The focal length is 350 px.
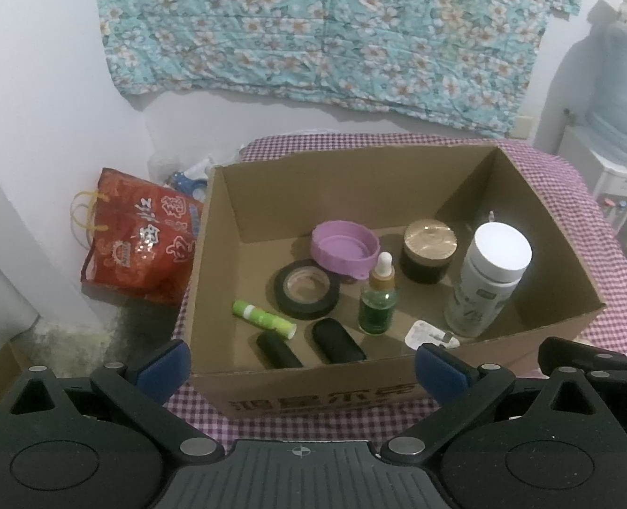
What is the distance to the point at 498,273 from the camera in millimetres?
239

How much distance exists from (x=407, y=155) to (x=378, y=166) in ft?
0.10

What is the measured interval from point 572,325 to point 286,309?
26.5cm

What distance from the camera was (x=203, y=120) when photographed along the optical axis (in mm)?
985

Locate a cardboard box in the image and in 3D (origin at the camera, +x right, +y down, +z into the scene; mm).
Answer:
[551,254], at (213, -1, 262)

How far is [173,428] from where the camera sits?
6.4 centimetres

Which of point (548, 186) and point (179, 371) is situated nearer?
point (179, 371)

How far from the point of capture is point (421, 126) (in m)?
0.97

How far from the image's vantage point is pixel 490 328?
0.32 metres

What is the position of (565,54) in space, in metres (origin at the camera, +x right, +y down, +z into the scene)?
(0.734, -0.578, 0.686)

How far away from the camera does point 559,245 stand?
0.814 feet

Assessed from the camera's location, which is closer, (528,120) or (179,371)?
(179,371)

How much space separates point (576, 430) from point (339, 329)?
0.27 meters

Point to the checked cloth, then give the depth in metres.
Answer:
[598,216], 0.418 metres

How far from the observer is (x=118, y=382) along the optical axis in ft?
0.26

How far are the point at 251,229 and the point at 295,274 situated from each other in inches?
2.83

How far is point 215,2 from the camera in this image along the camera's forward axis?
0.68m

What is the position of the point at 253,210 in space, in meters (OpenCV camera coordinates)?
(-0.064, -0.047, 0.367)

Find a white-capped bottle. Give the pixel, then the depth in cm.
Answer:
(490, 277), 24.6 cm

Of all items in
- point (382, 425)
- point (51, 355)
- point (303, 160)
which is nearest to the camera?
point (382, 425)
